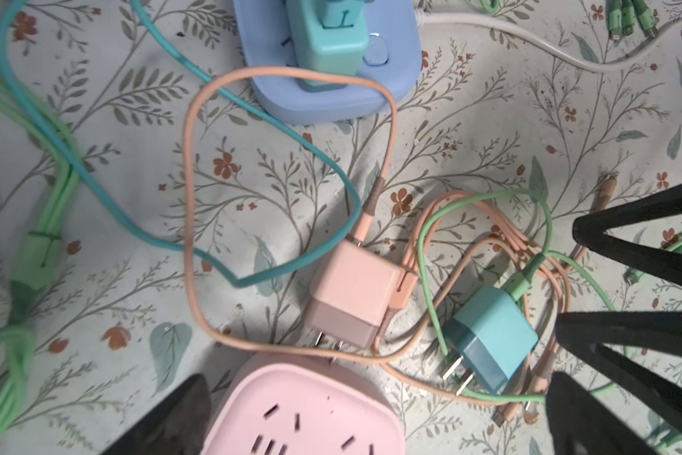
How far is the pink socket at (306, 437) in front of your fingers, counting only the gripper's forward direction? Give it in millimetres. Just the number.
39
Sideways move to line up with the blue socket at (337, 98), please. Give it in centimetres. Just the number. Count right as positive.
-1.8
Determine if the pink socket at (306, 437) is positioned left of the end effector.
Yep
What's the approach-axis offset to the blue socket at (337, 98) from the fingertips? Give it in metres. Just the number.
0.123
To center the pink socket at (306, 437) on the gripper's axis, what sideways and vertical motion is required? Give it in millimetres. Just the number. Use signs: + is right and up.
(-33, -85)
